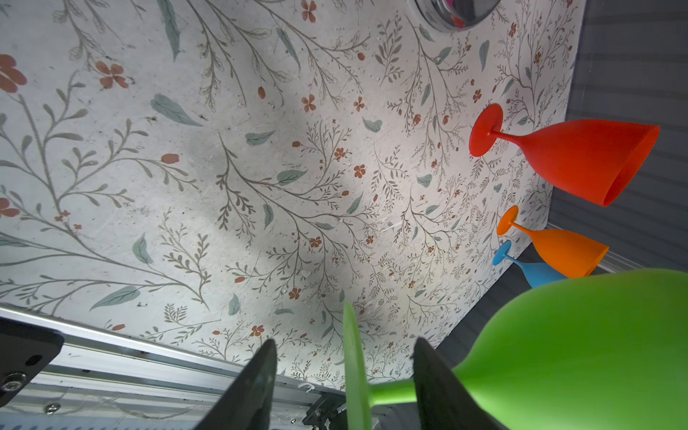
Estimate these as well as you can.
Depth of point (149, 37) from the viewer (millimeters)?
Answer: Approximately 151 mm.
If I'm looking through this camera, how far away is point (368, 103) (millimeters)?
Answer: Its depth is about 251 mm.
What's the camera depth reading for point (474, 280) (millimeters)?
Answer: 634 mm.
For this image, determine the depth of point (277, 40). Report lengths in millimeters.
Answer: Depth: 186 mm.
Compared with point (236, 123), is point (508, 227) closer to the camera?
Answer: no
